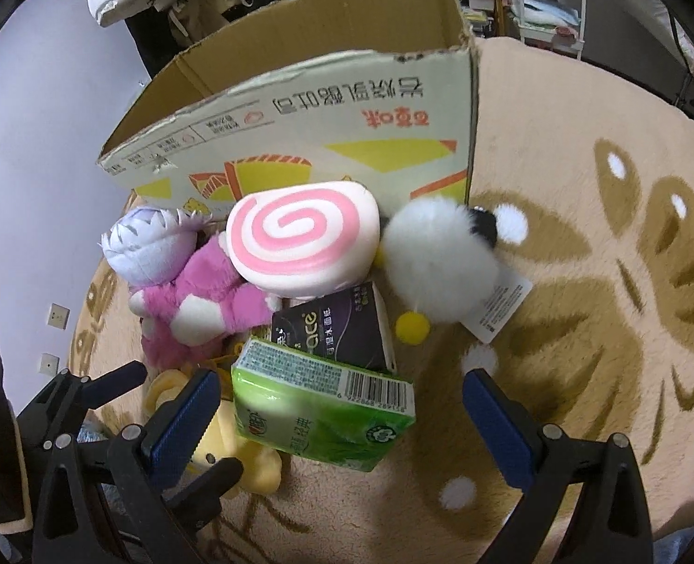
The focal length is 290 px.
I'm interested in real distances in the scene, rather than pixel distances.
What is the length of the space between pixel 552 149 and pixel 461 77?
0.150 metres

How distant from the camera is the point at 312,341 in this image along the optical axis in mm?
141

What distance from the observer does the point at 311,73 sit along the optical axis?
3.08 inches

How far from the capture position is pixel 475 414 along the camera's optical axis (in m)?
0.089

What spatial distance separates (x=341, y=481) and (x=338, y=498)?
0.013 metres

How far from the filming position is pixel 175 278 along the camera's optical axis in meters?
0.158

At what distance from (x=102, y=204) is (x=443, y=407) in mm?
1235

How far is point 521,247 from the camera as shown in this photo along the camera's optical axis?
145 millimetres

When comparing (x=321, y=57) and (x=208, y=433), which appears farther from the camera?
(x=208, y=433)

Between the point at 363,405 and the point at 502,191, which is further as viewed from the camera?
the point at 502,191

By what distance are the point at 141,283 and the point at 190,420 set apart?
0.368 feet

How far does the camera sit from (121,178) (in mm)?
156

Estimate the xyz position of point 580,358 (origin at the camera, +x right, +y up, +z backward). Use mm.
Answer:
(128, -41, -114)

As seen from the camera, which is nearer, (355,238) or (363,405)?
(363,405)

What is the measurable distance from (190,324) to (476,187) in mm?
203

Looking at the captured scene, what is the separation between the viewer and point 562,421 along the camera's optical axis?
10.7cm

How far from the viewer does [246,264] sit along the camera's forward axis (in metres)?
0.134

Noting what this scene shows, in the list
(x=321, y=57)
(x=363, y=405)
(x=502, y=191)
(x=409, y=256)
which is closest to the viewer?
(x=321, y=57)

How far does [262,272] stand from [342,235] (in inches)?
1.63

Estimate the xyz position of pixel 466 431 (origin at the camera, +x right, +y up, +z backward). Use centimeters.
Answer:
(6.3, -7.7, -12.5)

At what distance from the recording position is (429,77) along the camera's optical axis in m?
0.073

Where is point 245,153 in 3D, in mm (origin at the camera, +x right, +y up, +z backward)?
(-50, 65, -127)

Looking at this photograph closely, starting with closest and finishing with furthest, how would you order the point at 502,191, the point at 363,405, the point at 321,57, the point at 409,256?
the point at 321,57
the point at 363,405
the point at 409,256
the point at 502,191
